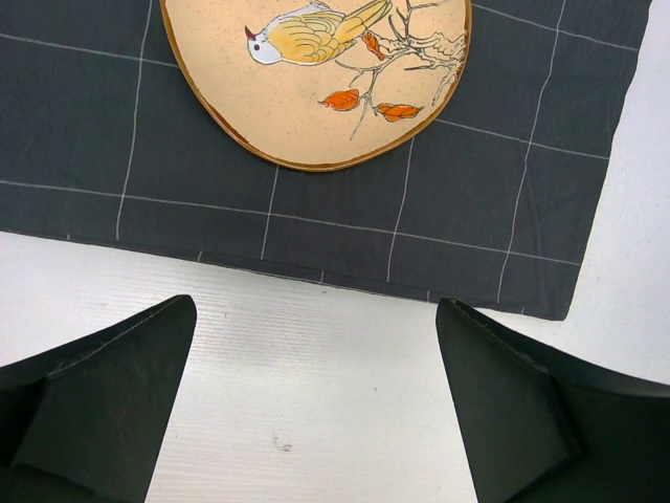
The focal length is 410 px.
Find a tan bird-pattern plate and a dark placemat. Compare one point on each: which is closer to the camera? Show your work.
Tan bird-pattern plate: pixel (319, 86), depth ≈ 27.9 cm
Dark placemat: pixel (475, 212), depth ≈ 32.0 cm
Compare the depths: 27.9 < 32.0
Closer: tan bird-pattern plate
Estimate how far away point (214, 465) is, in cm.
31.9
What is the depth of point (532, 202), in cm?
32.8
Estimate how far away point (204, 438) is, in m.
0.31
